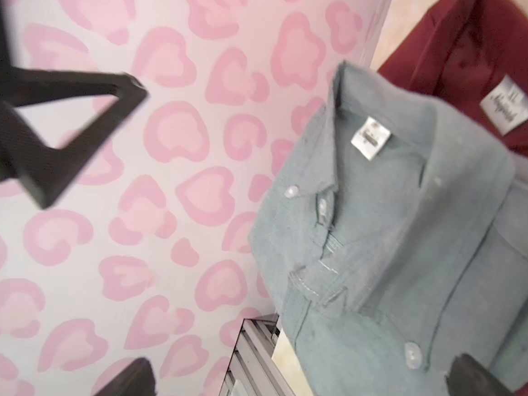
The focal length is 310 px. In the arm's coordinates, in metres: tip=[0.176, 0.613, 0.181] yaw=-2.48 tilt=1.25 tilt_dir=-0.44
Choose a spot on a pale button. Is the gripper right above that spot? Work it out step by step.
Pale button: at (412, 350)
Going straight down, the gripper lands at: (515, 383)
Gap right in the image ≈ -0.020 m
Gap up in the image ≈ 0.015 m
Image right, in the arm's axes = (cos(yaw), sin(yaw)) = (cos(-2.48), sin(-2.48)) = (-0.789, -0.614)
Image up, in the arm's axes = (-sin(yaw), cos(yaw)) = (0.614, -0.789)
Move = gap right × image right + gap up × image up = -0.020 × (-0.789, -0.614) + 0.015 × (0.614, -0.789) = (0.025, 0.000) m
Target = tip + move = (0.176, 0.613) + (0.025, 0.000) = (0.201, 0.613) m
Length of the move = √(0.025² + 0.000²) = 0.025 m
Lined up (within 0.02 m)? 0.025 ≥ 0.02, so no
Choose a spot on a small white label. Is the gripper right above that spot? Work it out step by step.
Small white label: at (506, 105)
Going straight down, the gripper lands at: (515, 383)
Gap right in the image ≈ 0.054 m, ignoring height (the point only appears left of the landing spot because of the viewpoint)
Gap up in the image ≈ 0.146 m
Image right, in the arm's axes = (cos(yaw), sin(yaw)) = (cos(-2.48), sin(-2.48)) = (-0.789, -0.614)
Image up, in the arm's axes = (-sin(yaw), cos(yaw)) = (0.614, -0.789)
Move = gap right × image right + gap up × image up = 0.054 × (-0.789, -0.614) + 0.146 × (0.614, -0.789) = (0.047, -0.148) m
Target = tip + move = (0.176, 0.613) + (0.047, -0.148) = (0.223, 0.465) m
Length of the move = √(0.047² + (-0.148)²) = 0.155 m
Lined up (within 0.02 m)? 0.155 ≥ 0.02, so no
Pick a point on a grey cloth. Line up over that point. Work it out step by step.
Grey cloth: at (436, 251)
Going straight down, the gripper lands at: (515, 383)
Gap right in the image ≈ 0.010 m, ignoring height (the point only appears left of the landing spot because of the viewpoint)
Gap up in the image ≈ 0.054 m
Image right, in the arm's axes = (cos(yaw), sin(yaw)) = (cos(-2.48), sin(-2.48)) = (-0.789, -0.614)
Image up, in the arm's axes = (-sin(yaw), cos(yaw)) = (0.614, -0.789)
Move = gap right × image right + gap up × image up = 0.010 × (-0.789, -0.614) + 0.054 × (0.614, -0.789) = (0.025, -0.049) m
Target = tip + move = (0.176, 0.613) + (0.025, -0.049) = (0.201, 0.564) m
Length of the move = √(0.025² + (-0.049)²) = 0.055 m
Lined up to begin with (within 0.02 m)? 0.055 ≥ 0.02, so no
